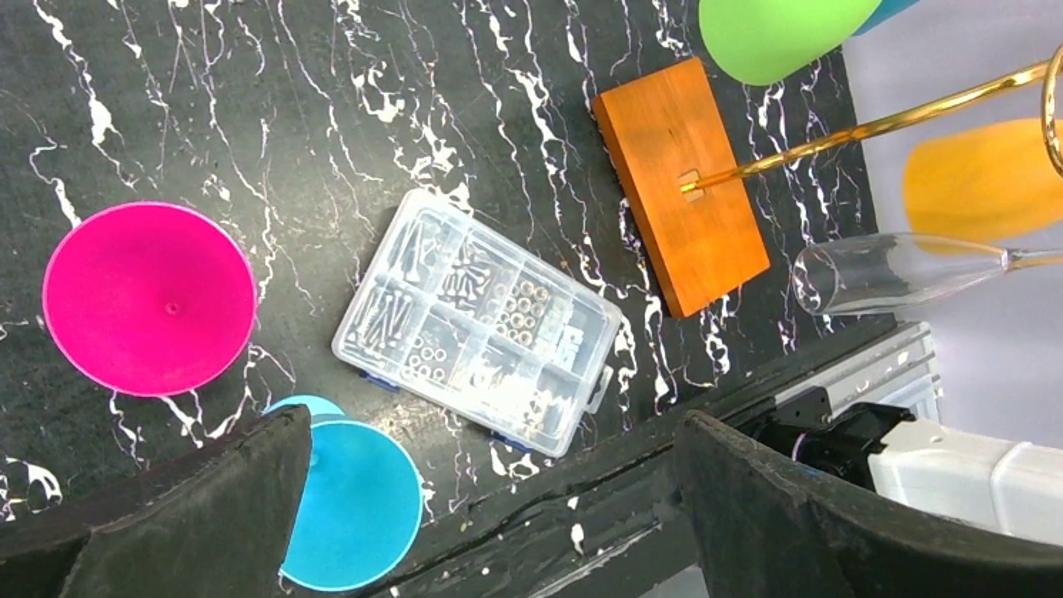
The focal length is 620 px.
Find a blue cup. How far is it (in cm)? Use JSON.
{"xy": [361, 498], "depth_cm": 33.9}
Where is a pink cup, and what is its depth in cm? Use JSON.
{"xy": [151, 300], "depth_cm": 34.7}
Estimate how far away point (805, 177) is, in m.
0.654
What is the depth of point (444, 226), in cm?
45.1
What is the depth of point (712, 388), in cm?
60.9
